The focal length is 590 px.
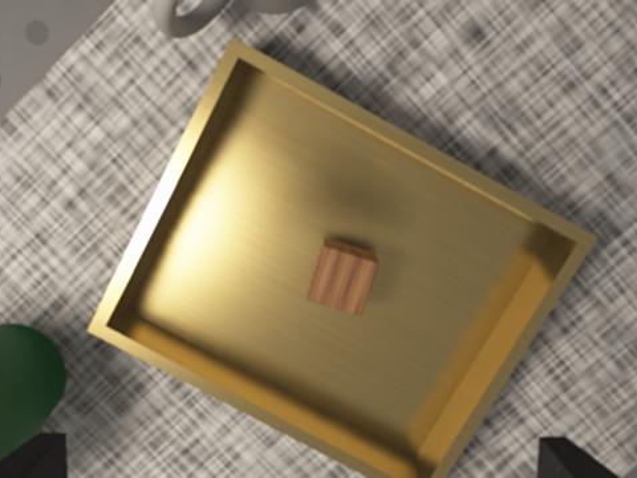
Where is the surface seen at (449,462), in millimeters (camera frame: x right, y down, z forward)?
(69, 119, 313)

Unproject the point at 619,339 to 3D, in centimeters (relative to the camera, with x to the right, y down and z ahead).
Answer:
(17.1, 5.7, 33.7)

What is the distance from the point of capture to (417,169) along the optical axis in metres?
0.32

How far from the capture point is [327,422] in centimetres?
33.5

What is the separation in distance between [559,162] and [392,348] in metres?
0.14

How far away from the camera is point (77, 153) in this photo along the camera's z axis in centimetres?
32.9

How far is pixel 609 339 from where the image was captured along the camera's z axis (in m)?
0.34

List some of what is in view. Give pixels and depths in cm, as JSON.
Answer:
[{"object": "block", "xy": [343, 276], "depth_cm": 30.2}, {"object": "tray", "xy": [262, 248], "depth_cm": 33.2}]

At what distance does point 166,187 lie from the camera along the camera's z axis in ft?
0.97

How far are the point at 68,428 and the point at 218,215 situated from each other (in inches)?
6.37

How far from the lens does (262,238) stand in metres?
0.33

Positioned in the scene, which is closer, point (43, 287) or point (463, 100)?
point (463, 100)

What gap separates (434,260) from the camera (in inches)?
13.00

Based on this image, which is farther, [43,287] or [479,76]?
[43,287]

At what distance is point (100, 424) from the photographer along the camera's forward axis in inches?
13.93

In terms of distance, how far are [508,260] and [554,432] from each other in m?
0.11

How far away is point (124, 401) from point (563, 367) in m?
0.26
